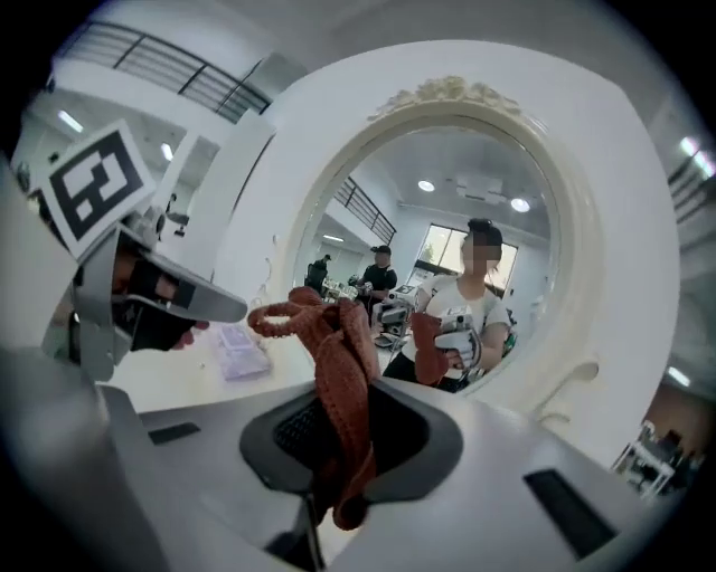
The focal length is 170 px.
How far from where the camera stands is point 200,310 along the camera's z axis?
3.97 inches

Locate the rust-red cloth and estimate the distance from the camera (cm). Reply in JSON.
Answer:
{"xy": [337, 341], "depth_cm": 9.2}

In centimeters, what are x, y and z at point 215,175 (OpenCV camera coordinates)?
(-84.7, -66.7, 71.3)

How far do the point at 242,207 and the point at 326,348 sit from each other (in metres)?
1.064

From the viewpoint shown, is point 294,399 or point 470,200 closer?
point 294,399

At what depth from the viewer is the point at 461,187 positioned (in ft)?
14.820

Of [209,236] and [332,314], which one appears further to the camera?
[209,236]

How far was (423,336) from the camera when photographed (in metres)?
0.321

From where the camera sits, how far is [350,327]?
0.316 feet

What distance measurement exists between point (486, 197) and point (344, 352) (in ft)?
21.545

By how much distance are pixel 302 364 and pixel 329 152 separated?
0.485m

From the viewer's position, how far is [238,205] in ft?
2.826

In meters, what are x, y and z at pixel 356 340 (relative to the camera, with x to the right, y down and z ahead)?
(-0.001, 0.030, 0.094)

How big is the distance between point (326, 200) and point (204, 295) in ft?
1.177

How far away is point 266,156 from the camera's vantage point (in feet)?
2.502

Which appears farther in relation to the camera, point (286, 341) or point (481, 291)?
point (481, 291)

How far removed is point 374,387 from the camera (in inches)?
3.20

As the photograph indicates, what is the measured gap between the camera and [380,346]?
3.620m
